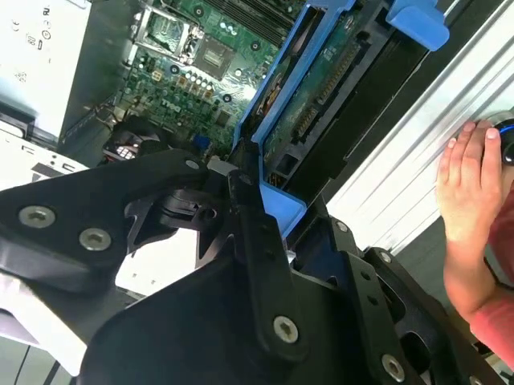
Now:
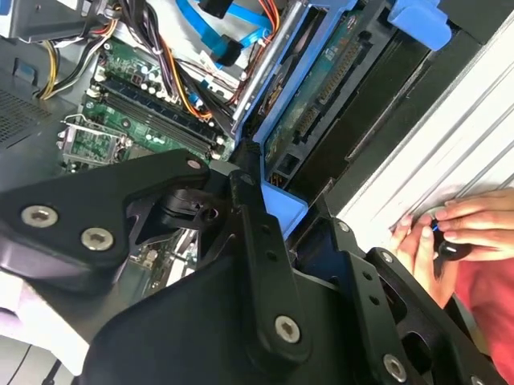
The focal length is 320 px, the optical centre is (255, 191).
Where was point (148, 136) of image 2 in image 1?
[222, 24]
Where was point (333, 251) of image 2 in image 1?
on the gripper
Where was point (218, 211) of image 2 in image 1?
moved
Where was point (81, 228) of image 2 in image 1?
on the gripper
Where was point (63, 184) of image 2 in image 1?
on the gripper
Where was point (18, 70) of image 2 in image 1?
out of view
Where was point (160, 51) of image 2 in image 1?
out of view
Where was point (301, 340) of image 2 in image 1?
on the gripper
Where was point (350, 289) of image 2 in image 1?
on the gripper
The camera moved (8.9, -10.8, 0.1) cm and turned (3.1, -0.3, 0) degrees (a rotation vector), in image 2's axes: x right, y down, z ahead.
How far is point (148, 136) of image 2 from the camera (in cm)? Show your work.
In image 1: (222, 24)
Lens distortion: small
With the camera's turn undone = (222, 24) rotated by (-3.1, 0.3, 0) degrees = (225, 46)
Parallax in y = 46 - 136 = -90 px
Pixels from centre = 46 - 191 = -145 px
Depth = (focal length × move down - pixels from centre × move ahead) / parallax = (320 × (-10.8) - (-145) × 0.1) / (-90) = (-3456 - (-14.5)) / (-90) = -3441.5 / (-90) = 38.2 cm
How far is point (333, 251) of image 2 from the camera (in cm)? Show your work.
In image 1: it moves with the camera, so can't triangulate
Depth ≈ 10.9 cm
